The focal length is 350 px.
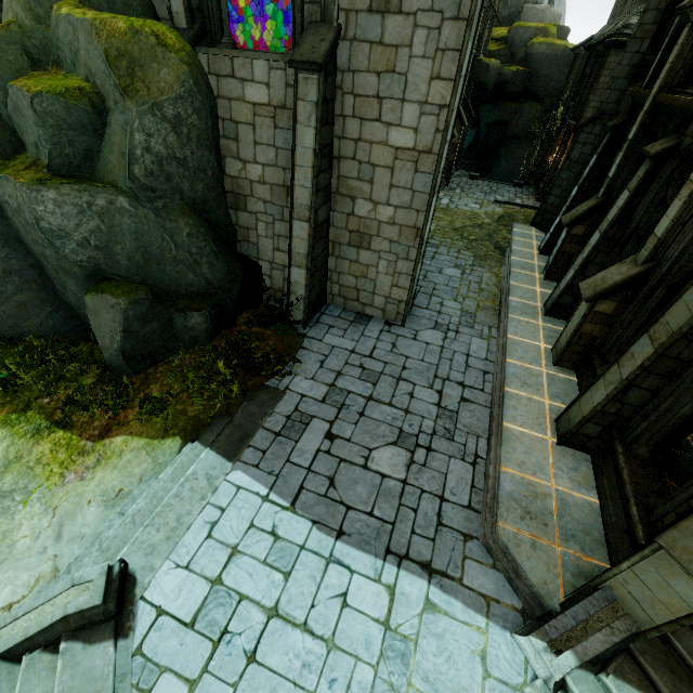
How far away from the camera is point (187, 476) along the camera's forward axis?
20.7 feet

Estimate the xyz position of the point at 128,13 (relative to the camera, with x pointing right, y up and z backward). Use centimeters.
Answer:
(-460, 703, -731)

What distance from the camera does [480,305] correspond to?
11.5m

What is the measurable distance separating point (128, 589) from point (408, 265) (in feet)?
28.0

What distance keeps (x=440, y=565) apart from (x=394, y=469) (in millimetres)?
1735

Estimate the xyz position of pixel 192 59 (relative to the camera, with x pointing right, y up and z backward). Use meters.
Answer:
(-2.90, 5.40, -6.51)

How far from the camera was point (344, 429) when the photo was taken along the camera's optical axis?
735 centimetres

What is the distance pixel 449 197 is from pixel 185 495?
799 inches

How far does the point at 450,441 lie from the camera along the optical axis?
7320 millimetres

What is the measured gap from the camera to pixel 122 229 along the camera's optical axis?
23.2 feet

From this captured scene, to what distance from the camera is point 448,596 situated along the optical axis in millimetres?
5199

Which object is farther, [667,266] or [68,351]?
[68,351]

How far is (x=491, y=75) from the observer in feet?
96.7

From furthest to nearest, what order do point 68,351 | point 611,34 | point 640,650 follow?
point 611,34 > point 68,351 > point 640,650

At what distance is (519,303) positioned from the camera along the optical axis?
11.2 m

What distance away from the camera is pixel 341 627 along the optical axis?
4820 millimetres

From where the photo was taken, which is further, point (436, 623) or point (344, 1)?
point (344, 1)

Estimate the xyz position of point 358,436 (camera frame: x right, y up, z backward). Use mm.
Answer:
(260, -1887, -7230)

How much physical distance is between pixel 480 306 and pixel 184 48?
9909mm

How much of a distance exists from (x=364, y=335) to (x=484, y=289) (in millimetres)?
5333

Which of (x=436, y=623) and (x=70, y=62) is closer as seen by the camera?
(x=436, y=623)

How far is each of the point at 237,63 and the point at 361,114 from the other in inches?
113

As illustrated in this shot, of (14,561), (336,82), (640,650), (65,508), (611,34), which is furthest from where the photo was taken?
(611,34)
